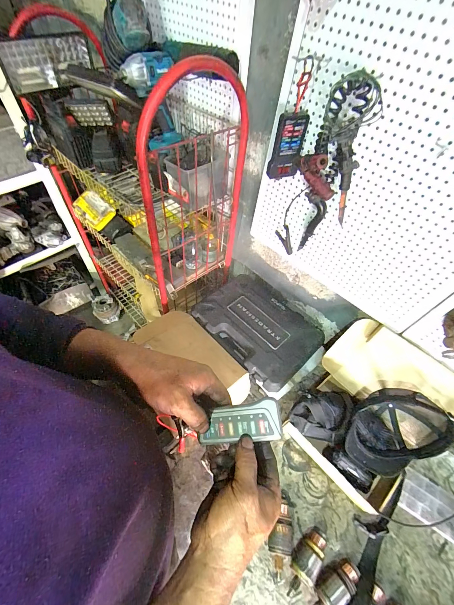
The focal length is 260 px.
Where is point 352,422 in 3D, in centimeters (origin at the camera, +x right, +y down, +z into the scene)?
(30.8, 29.8, 64.8)

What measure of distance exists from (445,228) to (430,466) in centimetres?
65.0

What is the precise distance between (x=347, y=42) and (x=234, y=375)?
0.713 meters

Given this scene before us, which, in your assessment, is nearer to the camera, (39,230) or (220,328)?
(220,328)

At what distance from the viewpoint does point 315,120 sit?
21.59 inches

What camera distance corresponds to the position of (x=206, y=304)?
86.7 centimetres

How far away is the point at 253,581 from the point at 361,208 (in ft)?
2.749

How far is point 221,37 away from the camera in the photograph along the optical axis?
0.589m

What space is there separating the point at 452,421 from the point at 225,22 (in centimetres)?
96.0

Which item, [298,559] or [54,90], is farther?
[54,90]

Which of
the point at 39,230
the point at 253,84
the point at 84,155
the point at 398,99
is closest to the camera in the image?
the point at 398,99

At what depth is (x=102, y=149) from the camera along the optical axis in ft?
2.702

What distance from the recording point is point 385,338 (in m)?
0.700

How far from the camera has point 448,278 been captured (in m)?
0.534

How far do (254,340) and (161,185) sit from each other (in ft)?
1.754

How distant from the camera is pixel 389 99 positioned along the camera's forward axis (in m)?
0.452

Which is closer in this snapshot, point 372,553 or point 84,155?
point 372,553

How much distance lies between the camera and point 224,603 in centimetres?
22.2

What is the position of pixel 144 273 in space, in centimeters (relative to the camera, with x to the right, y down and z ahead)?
(-28.1, -9.4, 88.4)

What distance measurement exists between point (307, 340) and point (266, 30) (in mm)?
727

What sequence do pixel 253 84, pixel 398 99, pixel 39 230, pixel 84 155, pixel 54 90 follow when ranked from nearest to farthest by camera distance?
pixel 398 99, pixel 253 84, pixel 54 90, pixel 84 155, pixel 39 230

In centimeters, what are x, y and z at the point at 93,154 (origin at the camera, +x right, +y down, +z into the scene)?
(-42.0, -46.0, 82.6)

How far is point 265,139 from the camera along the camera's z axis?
0.679 meters
